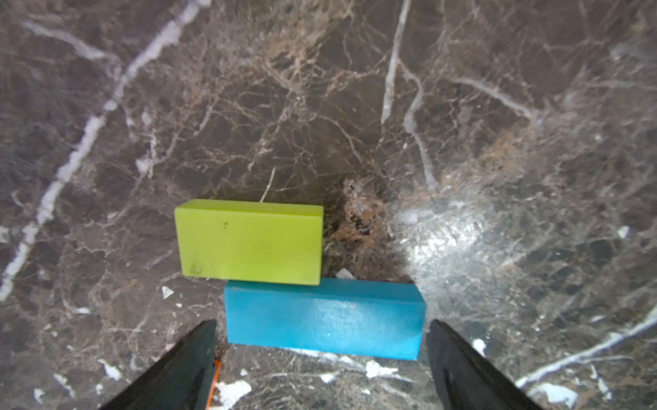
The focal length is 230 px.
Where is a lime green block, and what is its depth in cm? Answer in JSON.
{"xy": [243, 241], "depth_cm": 9.6}
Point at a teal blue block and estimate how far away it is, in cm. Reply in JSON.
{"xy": [363, 318], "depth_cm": 10.2}
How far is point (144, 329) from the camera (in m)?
0.128
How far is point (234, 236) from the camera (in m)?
0.096
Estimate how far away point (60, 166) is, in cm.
10.4
